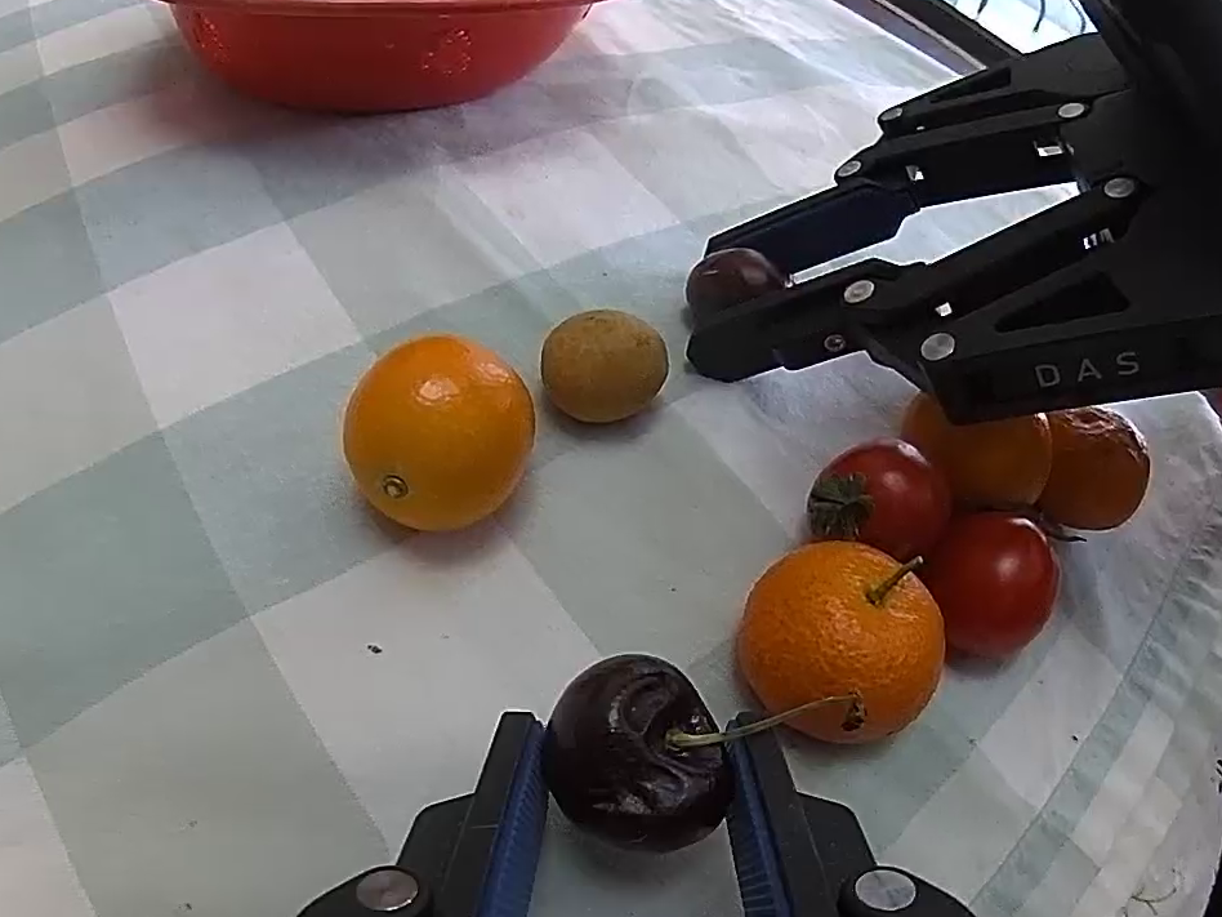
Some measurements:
In the camera image, is it false that the orange at pixel x=438, y=422 isn't on the tomato at pixel x=883, y=493's left? Return JSON. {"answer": "yes"}
Measured horizontally, which side edge of the photo is a shorter distance from the tomato at pixel x=883, y=493: right or left? Return JSON. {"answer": "right"}
